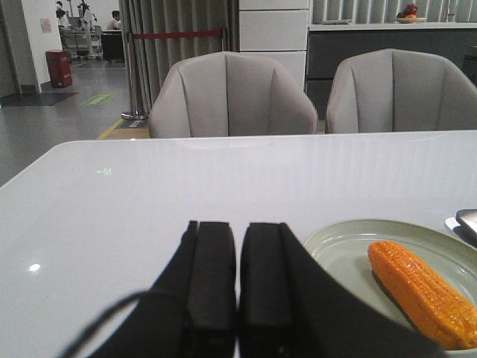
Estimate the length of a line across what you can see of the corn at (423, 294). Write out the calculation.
True size ≈ 4.5 cm
Endpoints: (407, 313), (440, 276)
Size in the image = √((440 − 407)² + (313 − 276)²) = 50 px
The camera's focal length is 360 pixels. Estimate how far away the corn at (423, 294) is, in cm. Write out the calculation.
Distance = focal length × true size ÷ size in the image = 360 × 4.5 ÷ 50 = 32.4 cm
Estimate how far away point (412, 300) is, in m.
0.317
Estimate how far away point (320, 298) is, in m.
0.073
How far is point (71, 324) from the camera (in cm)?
34.9
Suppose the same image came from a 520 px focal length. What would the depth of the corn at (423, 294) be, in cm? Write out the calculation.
Distance = focal length × true size ÷ size in the image = 520 × 4.5 ÷ 50 = 46.8 cm
